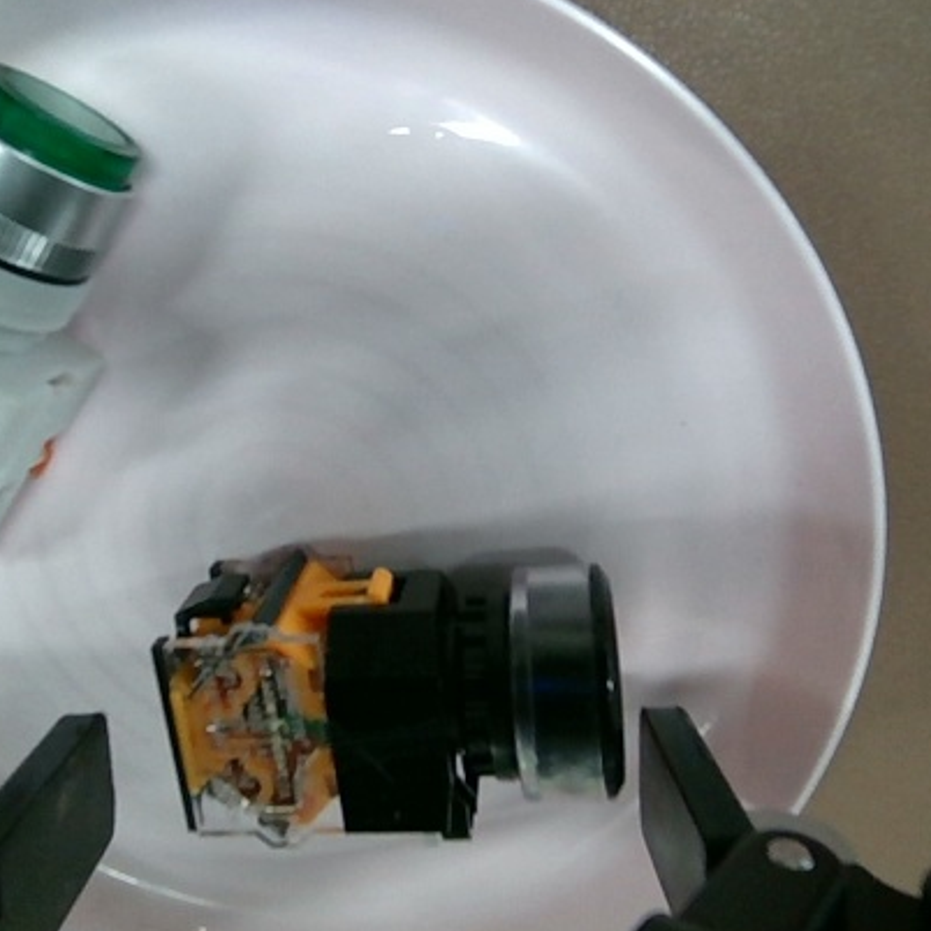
[request] quick check: the small white plate @ <452, 292> left or right of the tool tip
[reply] right
[request] How much do I need to move up or down, in my own frame, to center the gripper on the small white plate @ <452, 292>, in centimeters?
[reply] up by 7.9
[request] what depth is the small white plate @ <452, 292> at
(Unit: centimeters) Leave out the unit.
[reply] 14.1
